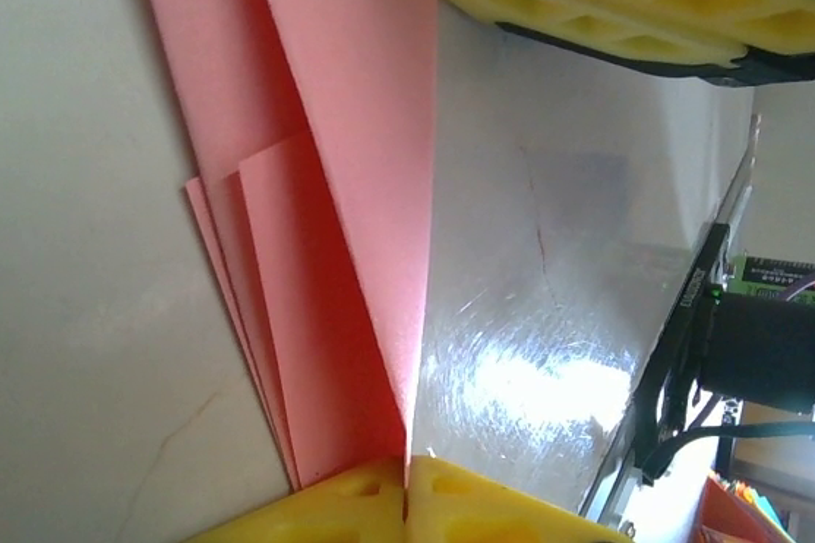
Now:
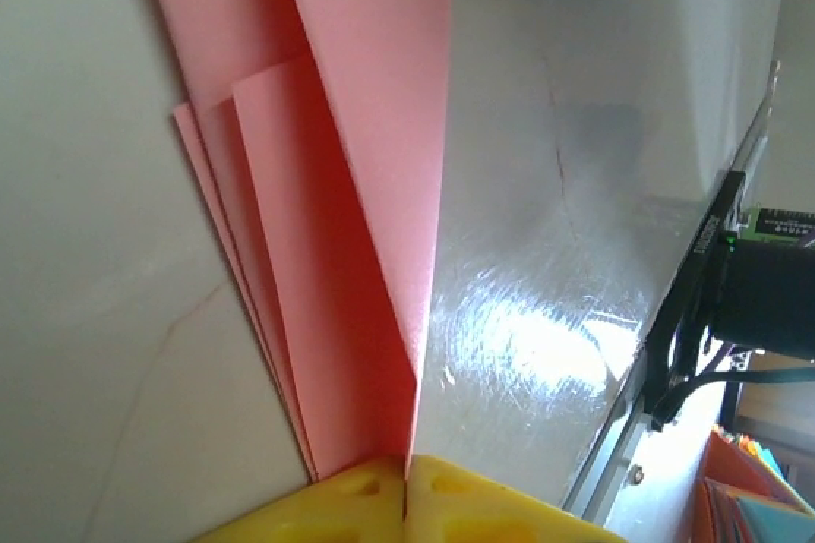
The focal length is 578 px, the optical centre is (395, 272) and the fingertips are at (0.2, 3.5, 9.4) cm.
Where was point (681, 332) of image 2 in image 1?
[669, 386]
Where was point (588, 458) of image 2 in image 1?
[581, 510]
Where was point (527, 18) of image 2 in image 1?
[506, 113]
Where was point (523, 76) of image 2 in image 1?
[502, 166]
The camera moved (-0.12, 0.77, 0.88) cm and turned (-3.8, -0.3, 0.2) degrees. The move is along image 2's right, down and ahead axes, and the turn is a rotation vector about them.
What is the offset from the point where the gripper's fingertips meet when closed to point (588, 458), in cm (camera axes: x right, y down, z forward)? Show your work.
Match in image 1: (581, 510)
Lens distortion: small
Without the rotation = (581, 510) rotated by (3.8, 0.3, -0.2) degrees = (580, 466)
Shift in x = 580 − 588 = -8 px, too small to triangulate
Depth by eye ≈ 22.0 cm
Right of the camera = (x − centre x) × depth / focal length = (588 − 395) × 22.0 / 578 = 7.3 cm
Down from the camera = (y − centre y) × depth / focal length = (458 − 272) × 22.0 / 578 = 7.1 cm
Offset = (right, down, depth) − fingertips = (7.3, 7.1, 22.0) − (0.2, 3.5, 9.4) = (7.1, 3.6, 12.6) cm
Between the fingers? no
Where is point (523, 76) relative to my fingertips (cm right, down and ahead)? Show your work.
Match in image 1: (502, 166)
Lens distortion: small
Without the rotation = (502, 166) rotated by (3.8, 0.3, -0.2) degrees = (506, 125)
Shift in y = 125 − 76 = 49 px
Pixels from centre = 125 − 272 = -147 px
Depth = (focal length × move down − pixels from centre × move ahead) / shift = (578 × 0.77 − (-147) × 0.88) / 49 = (445.06 − (-129.36)) / 49 = 574.42 / 49 = 11.7 cm
Right of the camera = (x − centre x) × depth / focal length = (523 − 395) × 11.7 / 578 = 2.6 cm
Down from the camera = (y − centre y) × depth / focal length = (76 − 272) × 11.7 / 578 = -4.0 cm
Offset = (right, down, depth) − fingertips = (2.6, -4.0, 11.7) − (0.2, 3.5, 9.4) = (2.4, -7.5, 2.3) cm
Between the fingers? no
